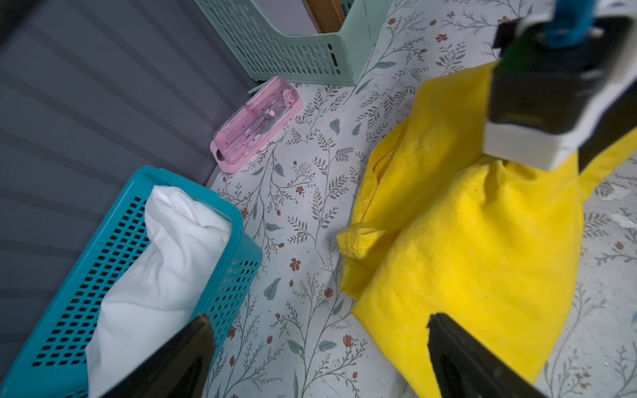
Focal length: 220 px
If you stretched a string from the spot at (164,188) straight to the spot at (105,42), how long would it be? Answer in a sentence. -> The real-world distance between the spot at (164,188) and the spot at (105,42) is approximately 8.2in.
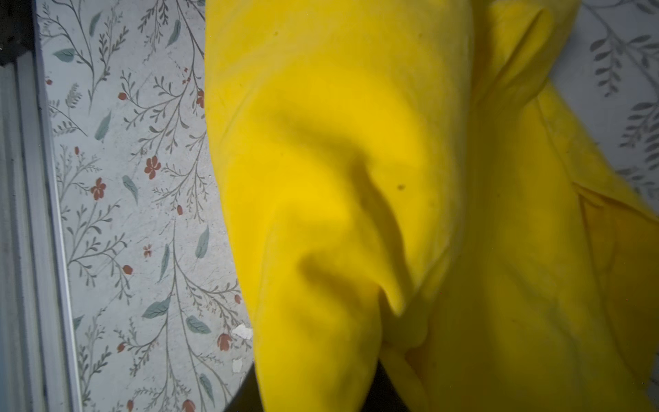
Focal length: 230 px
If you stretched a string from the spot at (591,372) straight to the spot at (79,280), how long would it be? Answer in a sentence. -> The real-world distance between the spot at (591,372) and the spot at (79,280) is approximately 15.2in.
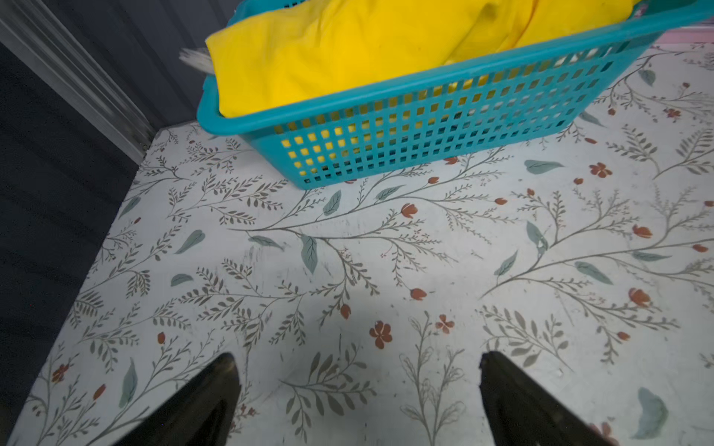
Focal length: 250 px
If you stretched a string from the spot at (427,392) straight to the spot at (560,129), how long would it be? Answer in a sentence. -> The real-world distance between the spot at (427,392) and the spot at (560,129) is approximately 9.9in.
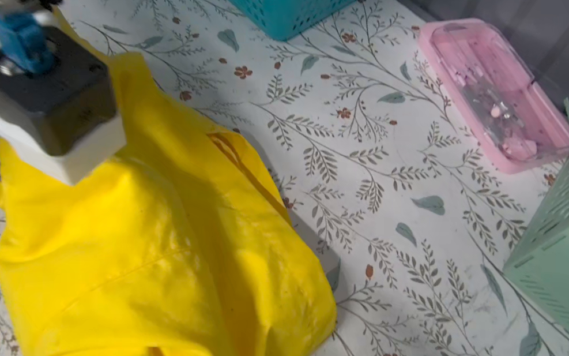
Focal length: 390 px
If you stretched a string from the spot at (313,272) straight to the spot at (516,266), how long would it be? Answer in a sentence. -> The real-world distance between the spot at (313,272) and the spot at (516,266) is approximately 6.8in.
